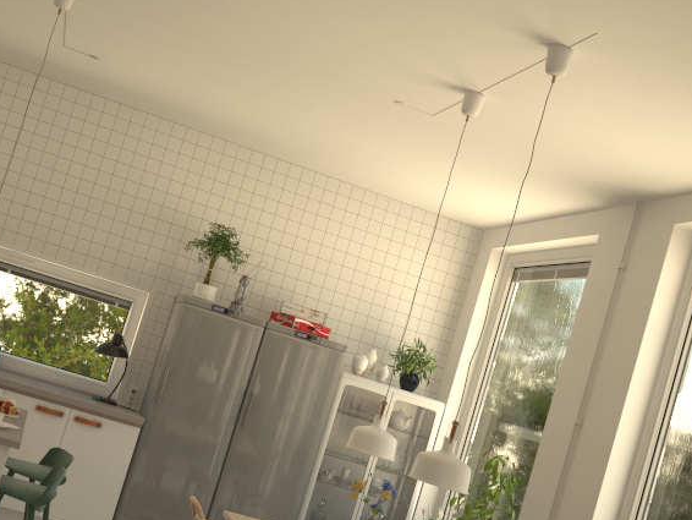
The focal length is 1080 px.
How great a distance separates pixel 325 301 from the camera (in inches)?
304

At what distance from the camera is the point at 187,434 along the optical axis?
6.91 meters

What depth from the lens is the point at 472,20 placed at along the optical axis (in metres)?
4.08

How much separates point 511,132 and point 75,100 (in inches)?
131

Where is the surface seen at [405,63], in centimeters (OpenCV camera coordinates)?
(26, -86, 480)

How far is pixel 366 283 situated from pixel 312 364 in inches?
36.1

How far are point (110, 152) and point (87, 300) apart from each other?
3.40 ft

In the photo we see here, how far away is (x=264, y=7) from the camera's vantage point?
4.62 meters

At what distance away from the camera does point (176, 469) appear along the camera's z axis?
22.6ft

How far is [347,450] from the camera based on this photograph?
725cm

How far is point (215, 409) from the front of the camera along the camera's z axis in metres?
6.96

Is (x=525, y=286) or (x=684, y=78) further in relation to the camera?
(x=525, y=286)

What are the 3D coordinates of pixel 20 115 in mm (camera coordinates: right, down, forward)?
(-2184, -967, 7220)

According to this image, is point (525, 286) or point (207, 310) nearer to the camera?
point (207, 310)

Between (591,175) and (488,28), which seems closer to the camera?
(488,28)

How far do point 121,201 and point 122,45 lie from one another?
1695mm

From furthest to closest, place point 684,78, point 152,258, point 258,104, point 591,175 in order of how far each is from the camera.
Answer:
point 152,258
point 258,104
point 591,175
point 684,78

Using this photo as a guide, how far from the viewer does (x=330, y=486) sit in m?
7.21

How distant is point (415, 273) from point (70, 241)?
246 centimetres

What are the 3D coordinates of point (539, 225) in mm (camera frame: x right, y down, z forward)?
(1263, -221, 7156)

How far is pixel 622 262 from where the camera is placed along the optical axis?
19.3 feet

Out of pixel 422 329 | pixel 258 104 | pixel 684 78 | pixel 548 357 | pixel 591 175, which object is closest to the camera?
pixel 684 78

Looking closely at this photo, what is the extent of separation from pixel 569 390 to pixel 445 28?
257cm
